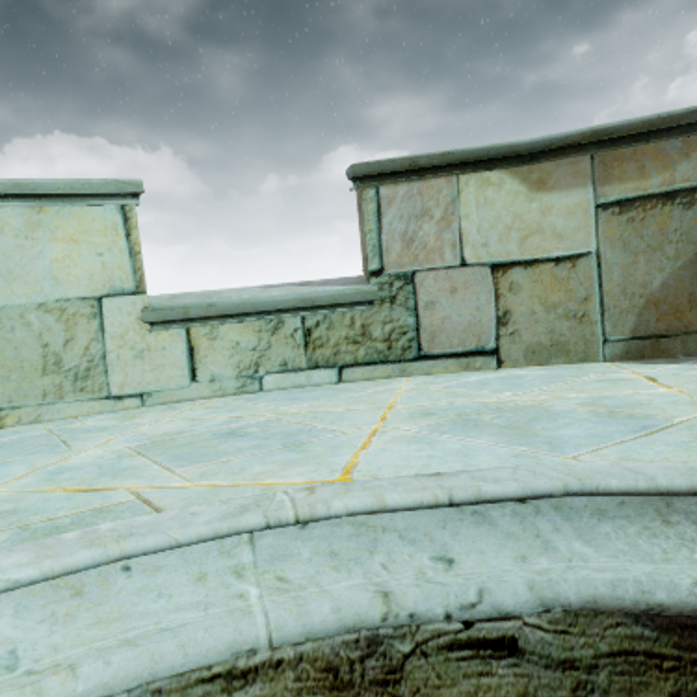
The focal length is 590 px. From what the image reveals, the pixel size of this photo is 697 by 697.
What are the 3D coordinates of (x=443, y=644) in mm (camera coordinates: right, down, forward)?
(206, 655, 1295)

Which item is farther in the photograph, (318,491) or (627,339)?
(627,339)

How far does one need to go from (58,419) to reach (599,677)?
3.24 meters

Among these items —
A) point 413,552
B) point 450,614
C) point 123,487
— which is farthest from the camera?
point 123,487

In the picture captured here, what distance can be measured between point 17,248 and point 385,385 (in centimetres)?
235

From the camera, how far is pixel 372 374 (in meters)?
4.09

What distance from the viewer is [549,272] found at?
12.9 feet

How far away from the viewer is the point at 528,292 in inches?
157

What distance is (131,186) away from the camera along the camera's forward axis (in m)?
3.65

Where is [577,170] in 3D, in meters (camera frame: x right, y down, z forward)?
(1.40, -1.09, 3.84)

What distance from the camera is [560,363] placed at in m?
3.97

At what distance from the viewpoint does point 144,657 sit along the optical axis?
1.09m

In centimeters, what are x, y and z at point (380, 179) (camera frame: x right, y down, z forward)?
(19, -110, 400)

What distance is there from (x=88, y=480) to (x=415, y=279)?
2626 millimetres

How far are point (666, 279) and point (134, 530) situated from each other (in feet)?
11.6

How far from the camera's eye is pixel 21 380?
3.43 m

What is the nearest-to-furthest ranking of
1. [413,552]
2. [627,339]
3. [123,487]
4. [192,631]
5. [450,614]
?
[192,631] < [450,614] < [413,552] < [123,487] < [627,339]

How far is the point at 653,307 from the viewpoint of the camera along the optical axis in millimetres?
3774

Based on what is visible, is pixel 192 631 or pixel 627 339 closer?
pixel 192 631

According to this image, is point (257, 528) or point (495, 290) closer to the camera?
point (257, 528)

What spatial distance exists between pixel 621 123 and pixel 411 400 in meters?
2.13

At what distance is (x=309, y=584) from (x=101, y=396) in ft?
9.21

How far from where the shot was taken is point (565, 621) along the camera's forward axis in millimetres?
1303
